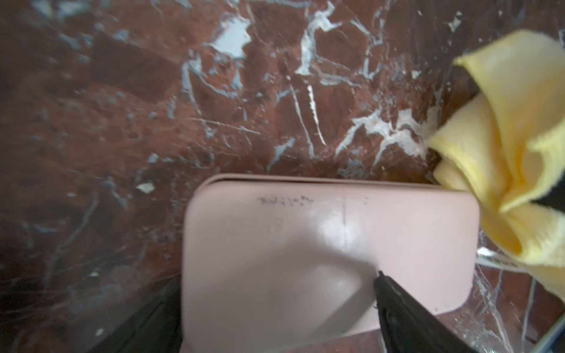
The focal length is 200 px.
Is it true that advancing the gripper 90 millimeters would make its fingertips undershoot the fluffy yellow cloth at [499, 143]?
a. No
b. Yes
a. No

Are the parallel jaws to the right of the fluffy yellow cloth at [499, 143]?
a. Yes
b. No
b. No

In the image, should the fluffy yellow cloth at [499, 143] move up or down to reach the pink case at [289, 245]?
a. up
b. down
b. down

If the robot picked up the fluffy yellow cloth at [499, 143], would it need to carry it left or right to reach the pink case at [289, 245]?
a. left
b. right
a. left

